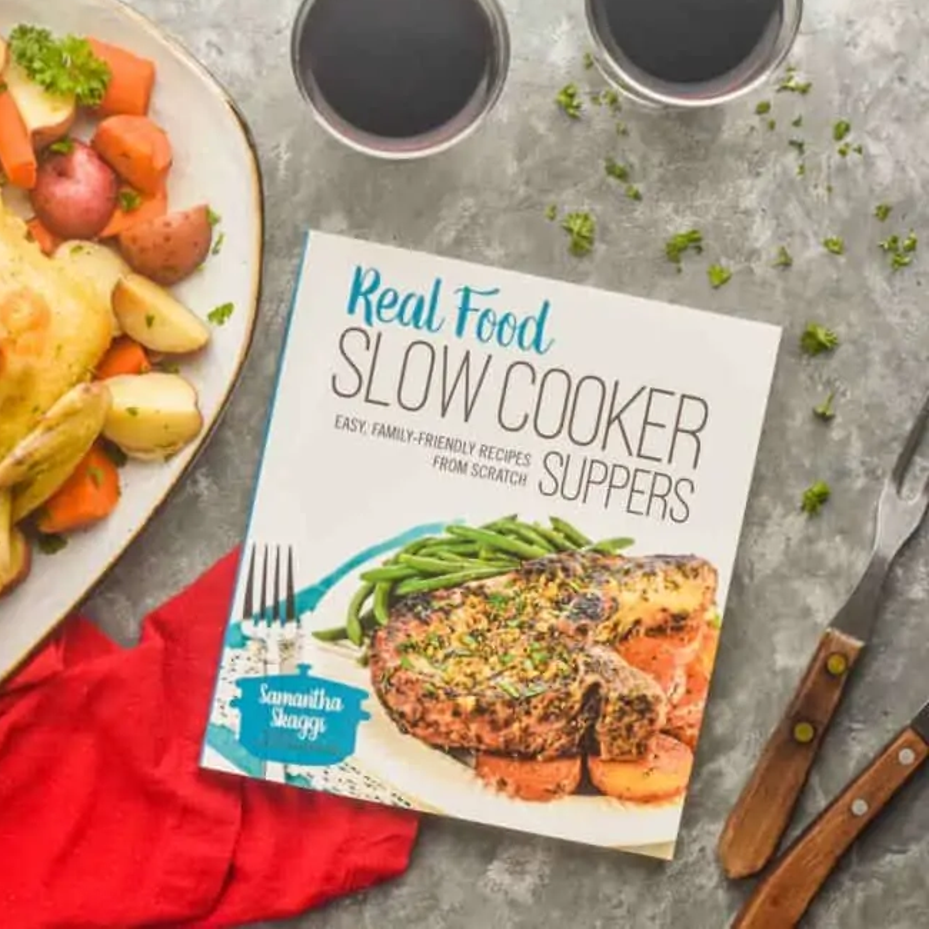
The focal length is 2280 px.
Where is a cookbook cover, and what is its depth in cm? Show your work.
Position in the image: (492, 545)
Edge pixels: (435, 812), (545, 280)
Size in the image = √((545 − 435)² + (812 − 280)²) = 543 px
Physical size ≈ 22.9 cm
Depth = focal length × physical size ÷ size in the image = 2280 × 22.9 ÷ 543 = 96.2 cm
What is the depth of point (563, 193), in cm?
97.2
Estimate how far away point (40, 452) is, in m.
0.87
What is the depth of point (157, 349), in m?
0.92
